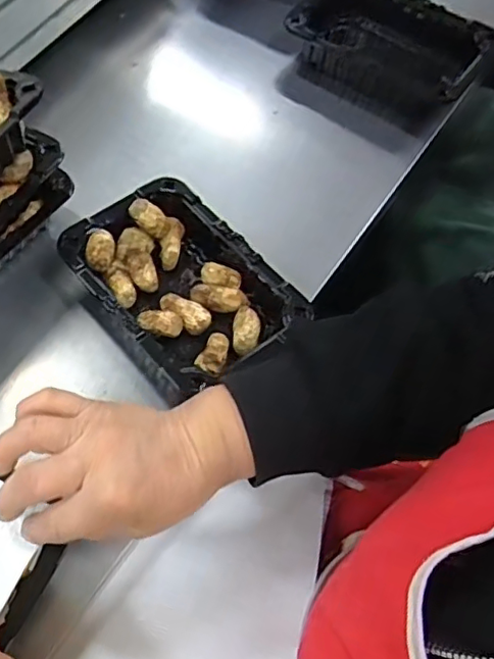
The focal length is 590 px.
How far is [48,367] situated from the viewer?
448 mm

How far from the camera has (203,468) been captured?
1.083ft

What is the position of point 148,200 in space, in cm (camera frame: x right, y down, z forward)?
(-9.1, -10.5, 51.0)

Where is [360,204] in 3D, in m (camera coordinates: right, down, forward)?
(0.099, -0.112, 0.612)

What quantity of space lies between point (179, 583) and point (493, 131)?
23.30 inches

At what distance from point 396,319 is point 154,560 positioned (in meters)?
0.230

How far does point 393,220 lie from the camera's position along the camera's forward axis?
0.644 m

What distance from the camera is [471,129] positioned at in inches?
28.30

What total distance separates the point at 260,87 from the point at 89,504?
0.508m

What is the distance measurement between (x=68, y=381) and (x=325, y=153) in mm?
349

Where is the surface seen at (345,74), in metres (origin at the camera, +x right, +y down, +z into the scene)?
(0.088, -0.252, 0.665)

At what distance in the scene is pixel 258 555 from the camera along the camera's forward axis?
40.5 cm

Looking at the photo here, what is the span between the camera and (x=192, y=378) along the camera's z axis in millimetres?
422

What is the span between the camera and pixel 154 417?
1.138ft

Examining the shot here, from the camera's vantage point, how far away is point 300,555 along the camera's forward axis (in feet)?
1.331

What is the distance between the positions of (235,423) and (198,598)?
0.450 ft

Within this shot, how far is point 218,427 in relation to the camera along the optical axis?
0.344m
